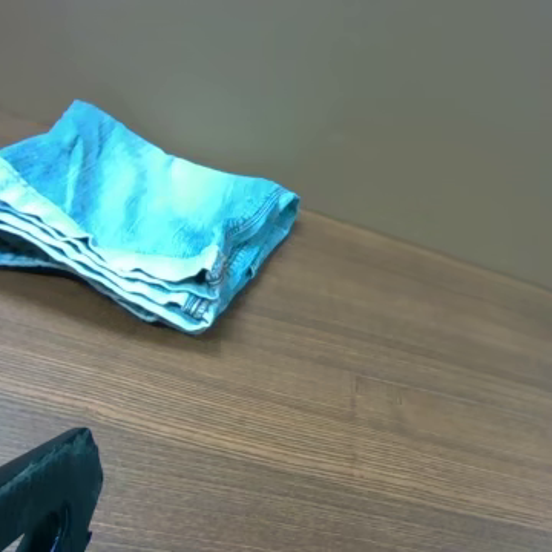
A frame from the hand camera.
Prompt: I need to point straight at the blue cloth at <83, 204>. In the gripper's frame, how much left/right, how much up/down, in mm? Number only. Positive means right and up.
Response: -208, -48

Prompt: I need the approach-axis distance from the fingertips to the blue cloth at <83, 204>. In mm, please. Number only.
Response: 305

